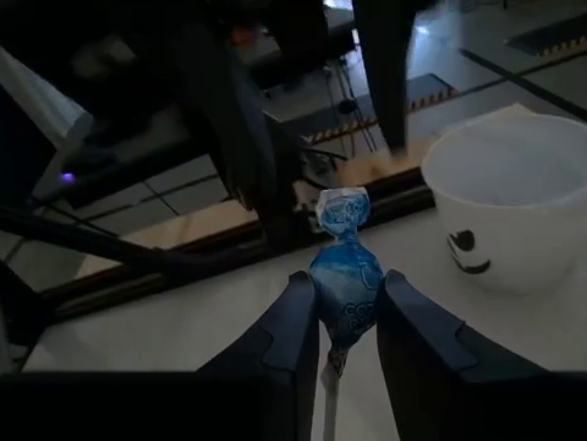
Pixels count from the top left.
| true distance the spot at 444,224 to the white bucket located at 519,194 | 4.7 inches |
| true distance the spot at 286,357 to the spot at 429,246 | 16.2 inches |
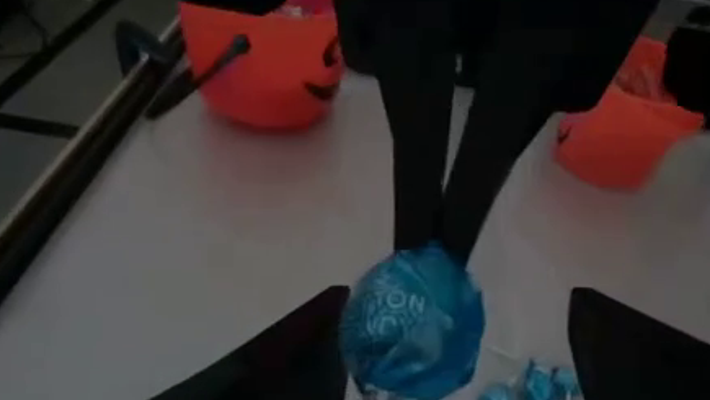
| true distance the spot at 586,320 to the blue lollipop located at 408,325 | 1.3 inches |
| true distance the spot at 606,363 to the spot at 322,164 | 18.2 inches |
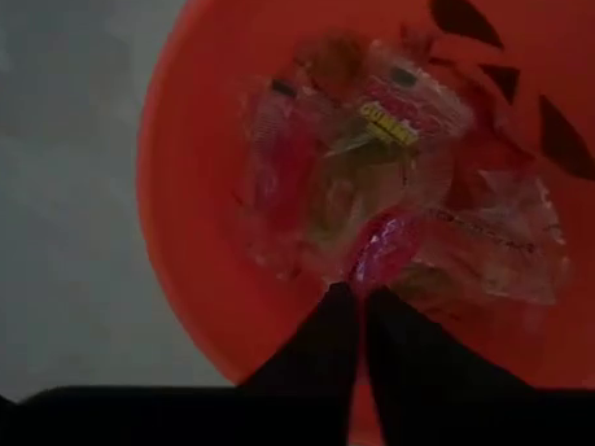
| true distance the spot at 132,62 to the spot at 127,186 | 2.5 inches |
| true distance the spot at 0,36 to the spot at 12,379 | 7.5 inches |
